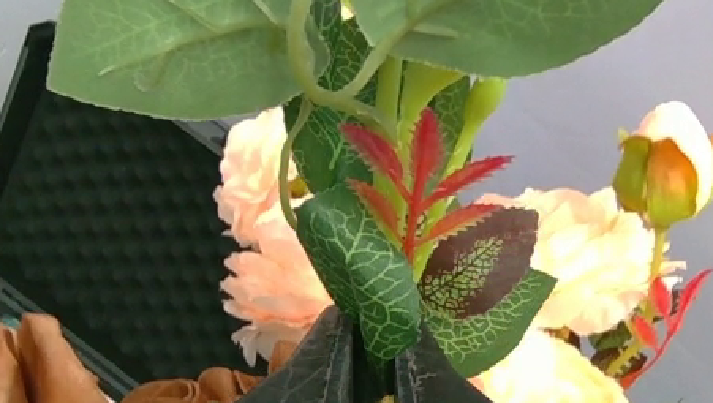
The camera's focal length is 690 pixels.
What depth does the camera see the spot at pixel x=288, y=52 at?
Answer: Approximately 11.5 cm
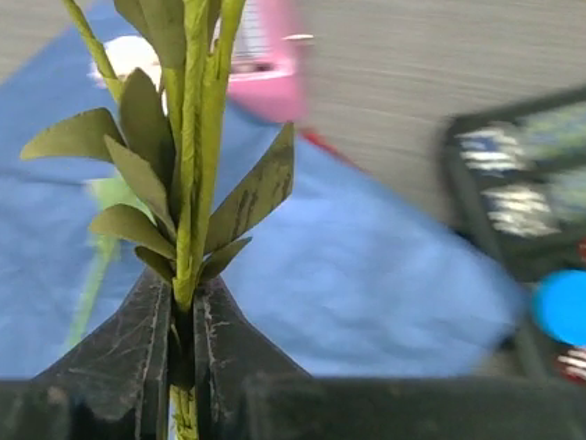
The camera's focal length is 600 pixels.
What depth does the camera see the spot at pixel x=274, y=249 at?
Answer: Approximately 48.4 cm
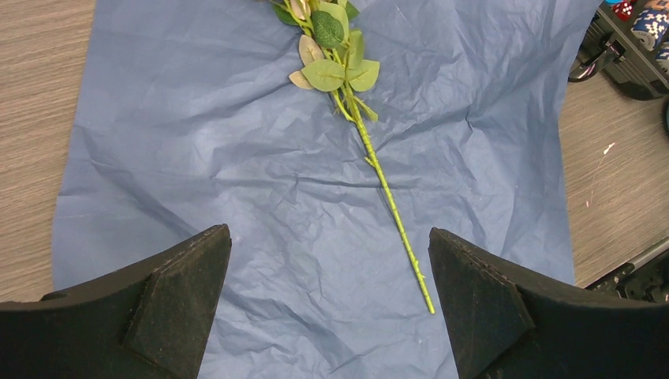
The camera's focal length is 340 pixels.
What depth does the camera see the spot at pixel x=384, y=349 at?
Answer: Approximately 35.7 cm
